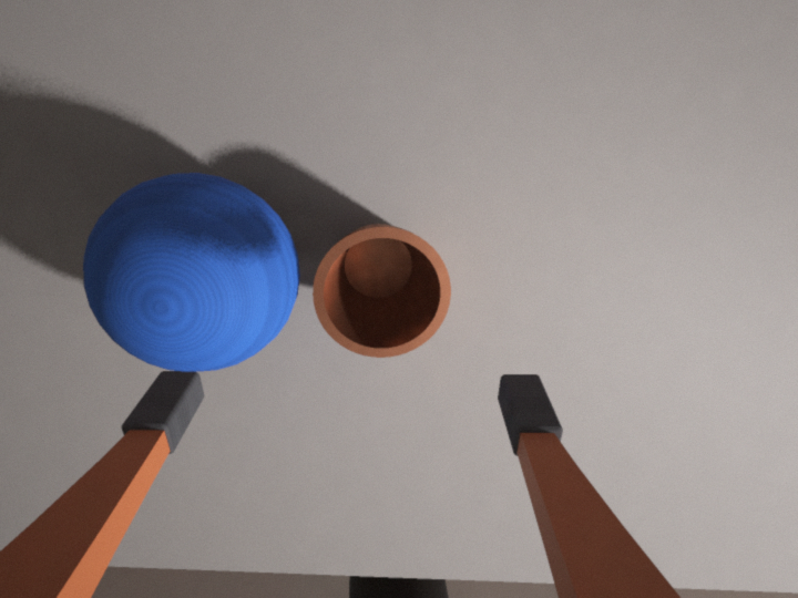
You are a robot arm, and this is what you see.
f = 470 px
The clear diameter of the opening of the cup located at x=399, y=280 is 4.0 cm.
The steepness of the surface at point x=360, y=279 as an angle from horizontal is 0°.
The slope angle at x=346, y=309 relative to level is 81°.
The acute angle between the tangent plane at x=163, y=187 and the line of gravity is 23°.
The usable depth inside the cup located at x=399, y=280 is 3.8 cm.
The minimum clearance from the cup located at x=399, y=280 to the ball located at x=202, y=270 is 0.6 cm.
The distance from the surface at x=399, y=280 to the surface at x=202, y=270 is 8.8 cm.
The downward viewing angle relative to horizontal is 70°.
